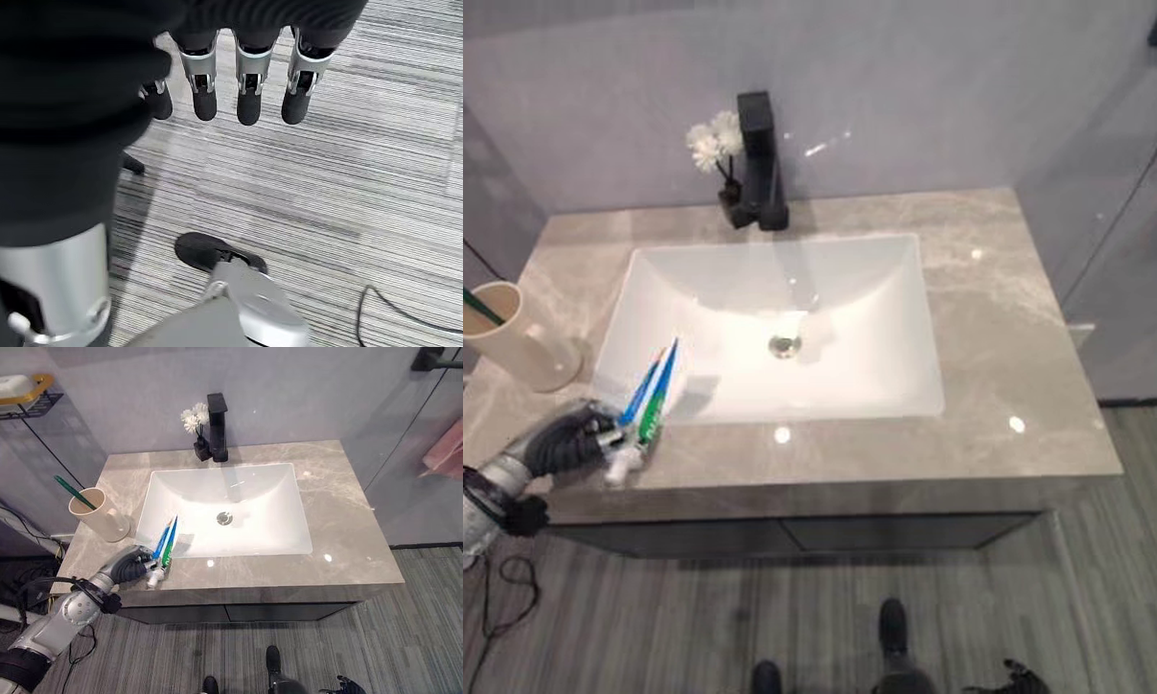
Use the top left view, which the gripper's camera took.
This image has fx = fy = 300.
Between pixel (205, 157) and pixel (351, 328), the lens is nearest to pixel (351, 328).
Pixel (341, 111) lies at a distance from pixel (351, 328) of about 41.5 centimetres.
From where the picture was taken, pixel (341, 111) is about 62.8 centimetres away.
Measured from the camera, pixel (156, 142) is 66.8 centimetres away.
In camera coordinates, pixel (358, 164) has a depth of 60.1 centimetres.
The camera sees pixel (181, 250) at a depth of 59.2 centimetres.
Along the camera's viewing axis, pixel (256, 206) is 60.8 centimetres out.
